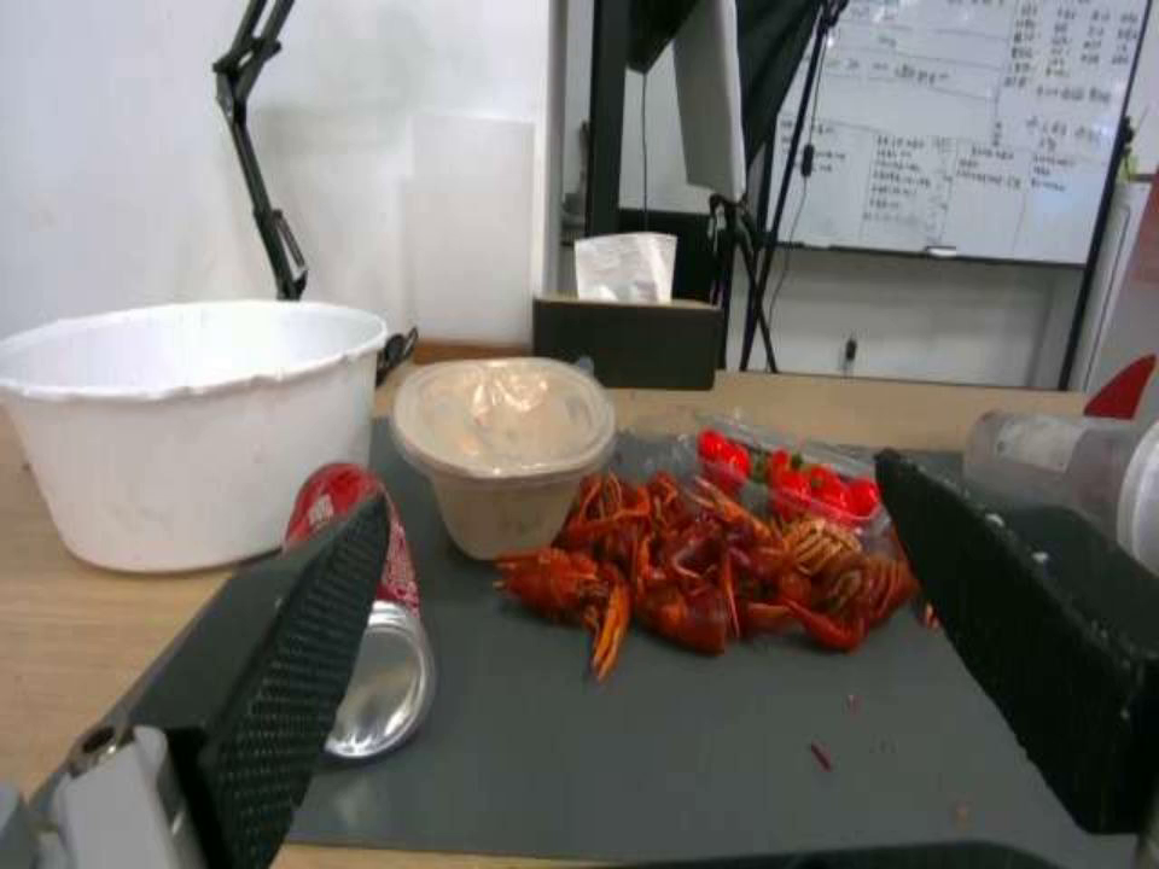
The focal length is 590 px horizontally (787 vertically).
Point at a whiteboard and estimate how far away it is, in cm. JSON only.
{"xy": [965, 133], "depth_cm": 238.9}
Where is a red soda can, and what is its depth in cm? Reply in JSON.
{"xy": [389, 682], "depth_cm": 23.7}
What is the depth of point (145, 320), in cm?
45.7
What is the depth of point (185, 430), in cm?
31.5
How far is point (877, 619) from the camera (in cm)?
32.9
